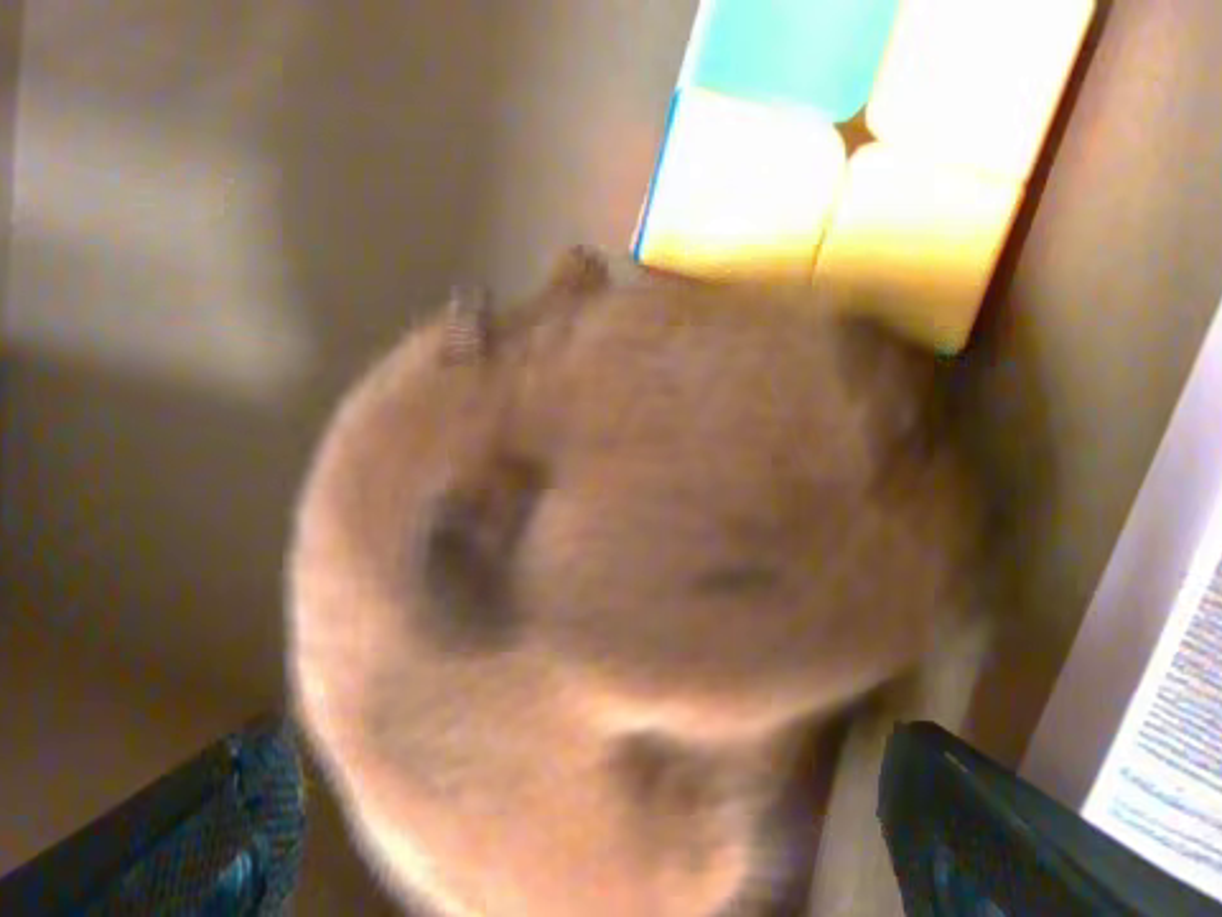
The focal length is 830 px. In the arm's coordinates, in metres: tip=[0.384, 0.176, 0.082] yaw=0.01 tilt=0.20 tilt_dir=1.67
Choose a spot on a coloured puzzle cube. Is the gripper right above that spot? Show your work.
Coloured puzzle cube: at (859, 105)
Spot straight below the gripper: (601, 711)
Gap right in the image ≈ 0.034 m
Gap up in the image ≈ 0.077 m
Image right, in the arm's axes = (cos(yaw), sin(yaw)) = (cos(0.01), sin(0.01)) = (1.000, 0.010)
Image up, in the arm's axes = (-sin(yaw), cos(yaw)) = (-0.010, 1.000)
Move = gap right * image right + gap up * image up = 0.034 * (1.000, 0.010) + 0.077 * (-0.010, 1.000) = (0.033, 0.077) m
New position = tip + move = (0.384, 0.176) + (0.033, 0.077) = (0.417, 0.253) m
Length of the move = sqrt(0.033^2 + 0.077^2) = 0.084 m
Lined up (within 0.02 m)? 0.084 >= 0.02, so no
